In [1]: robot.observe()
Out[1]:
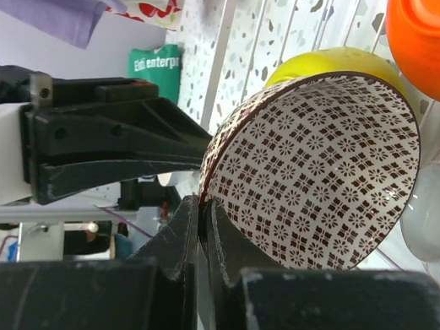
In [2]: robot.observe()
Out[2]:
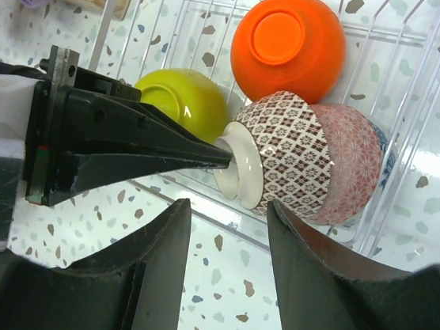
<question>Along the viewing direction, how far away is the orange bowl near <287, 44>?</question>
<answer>approx. 0.259 m</answer>
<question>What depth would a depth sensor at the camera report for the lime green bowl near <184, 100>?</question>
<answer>approx. 0.302 m</answer>
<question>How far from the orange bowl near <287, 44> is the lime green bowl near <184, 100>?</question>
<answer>approx. 0.107 m</answer>
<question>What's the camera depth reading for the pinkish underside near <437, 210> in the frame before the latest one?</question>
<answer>approx. 0.153 m</answer>
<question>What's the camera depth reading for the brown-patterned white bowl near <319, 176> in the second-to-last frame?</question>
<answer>approx. 0.194 m</answer>
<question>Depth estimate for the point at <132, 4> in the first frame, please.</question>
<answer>approx. 0.548 m</answer>
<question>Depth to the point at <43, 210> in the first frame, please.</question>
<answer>approx. 0.942 m</answer>
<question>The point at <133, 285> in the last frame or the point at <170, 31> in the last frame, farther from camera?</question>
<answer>the point at <170, 31> in the last frame</answer>
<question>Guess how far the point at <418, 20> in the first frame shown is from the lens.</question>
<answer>approx. 0.158 m</answer>
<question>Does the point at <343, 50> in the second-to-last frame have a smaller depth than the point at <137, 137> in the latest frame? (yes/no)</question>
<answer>no</answer>
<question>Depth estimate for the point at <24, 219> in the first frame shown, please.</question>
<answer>approx. 0.922 m</answer>
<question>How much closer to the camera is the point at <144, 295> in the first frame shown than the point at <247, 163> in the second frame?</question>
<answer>0.203 m</answer>
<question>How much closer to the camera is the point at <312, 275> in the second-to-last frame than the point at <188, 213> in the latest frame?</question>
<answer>0.102 m</answer>
